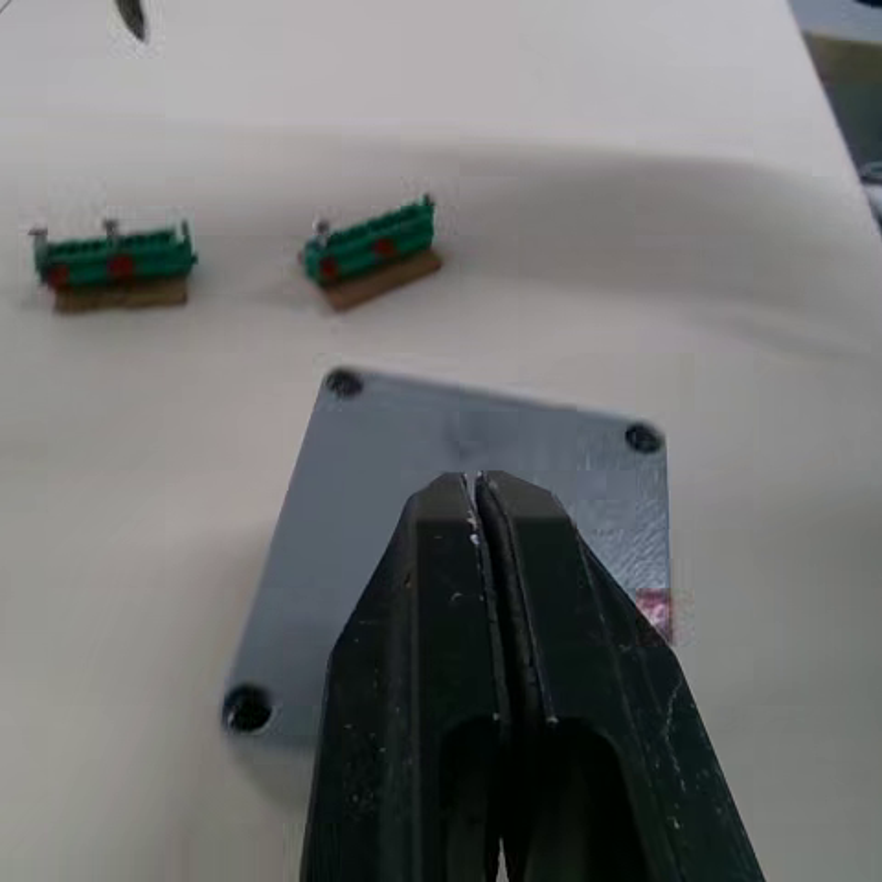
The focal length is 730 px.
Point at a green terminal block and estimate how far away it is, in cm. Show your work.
Position in the image: (337, 256)
Edges: (300, 259), (432, 227)
Size in the image = √((432 - 300)² + (259 - 227)²) = 136 px
Real size ≈ 4.8 cm
Distance = focal length · real size / size in the image = 730 · 4.8 / 136 = 25.8 cm
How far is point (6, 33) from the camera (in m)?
0.34
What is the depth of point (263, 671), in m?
0.11
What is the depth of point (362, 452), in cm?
13.9
